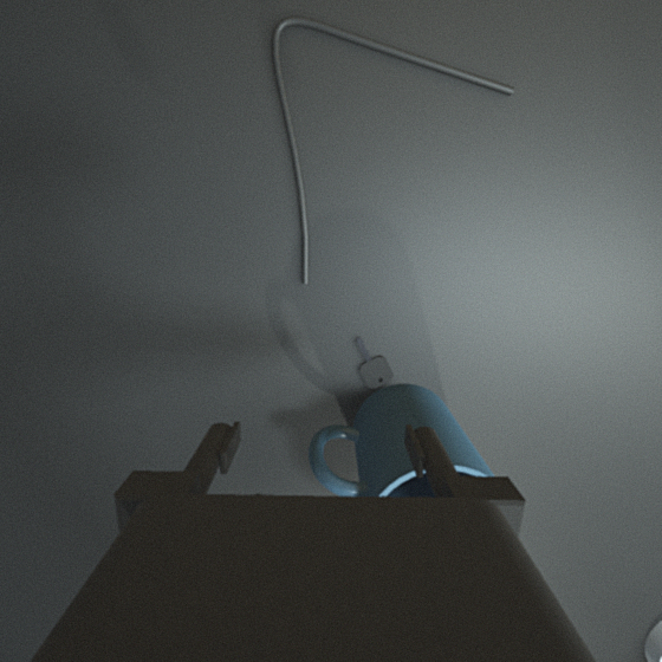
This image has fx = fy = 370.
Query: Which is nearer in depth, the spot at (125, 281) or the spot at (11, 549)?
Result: The spot at (125, 281)
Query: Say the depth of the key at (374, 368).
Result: About 300 millimeters
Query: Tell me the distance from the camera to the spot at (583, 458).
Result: About 325 millimeters
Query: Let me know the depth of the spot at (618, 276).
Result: About 286 millimeters
